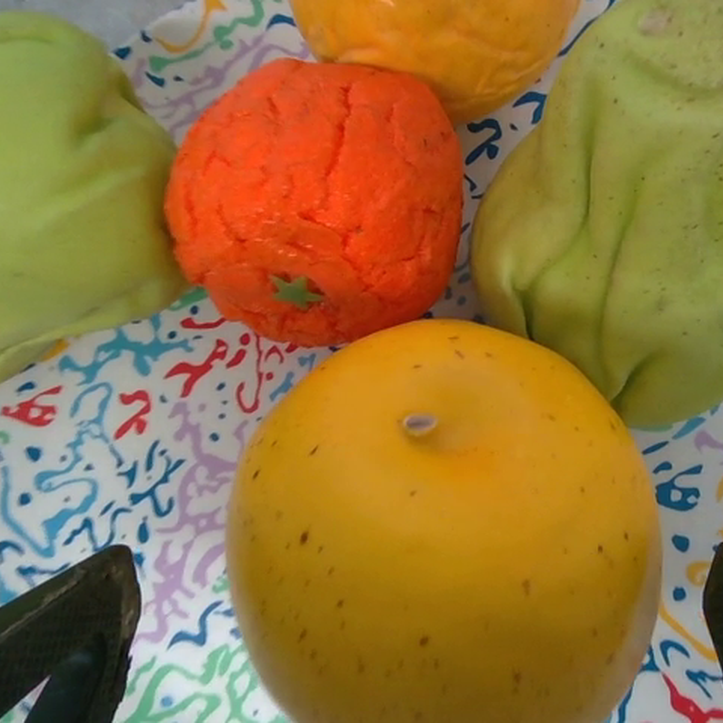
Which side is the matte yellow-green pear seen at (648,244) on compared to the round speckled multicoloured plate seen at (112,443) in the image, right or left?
right
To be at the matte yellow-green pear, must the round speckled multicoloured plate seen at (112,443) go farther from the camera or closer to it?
closer
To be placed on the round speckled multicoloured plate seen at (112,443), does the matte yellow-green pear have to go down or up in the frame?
down
